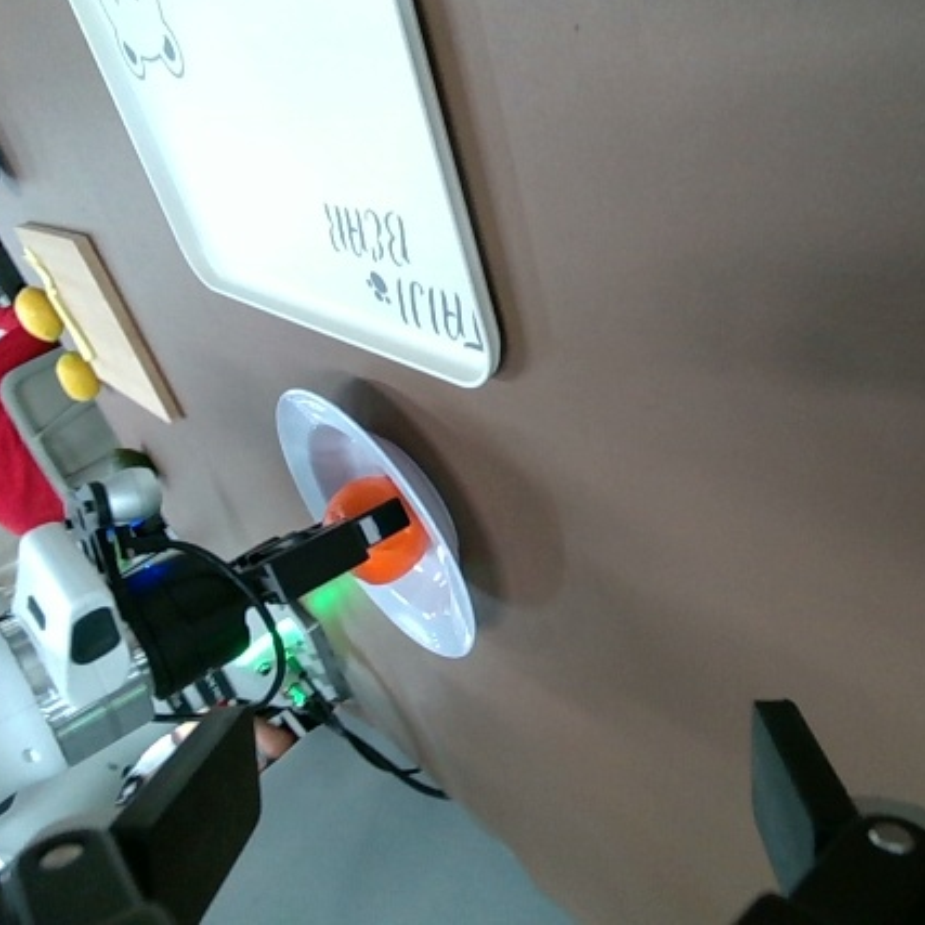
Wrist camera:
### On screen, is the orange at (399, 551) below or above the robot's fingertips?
above

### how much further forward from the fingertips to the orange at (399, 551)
39 cm

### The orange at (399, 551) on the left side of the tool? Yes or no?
yes

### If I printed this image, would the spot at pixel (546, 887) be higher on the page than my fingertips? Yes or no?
no

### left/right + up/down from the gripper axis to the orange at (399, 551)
9 cm to the left and 8 cm down

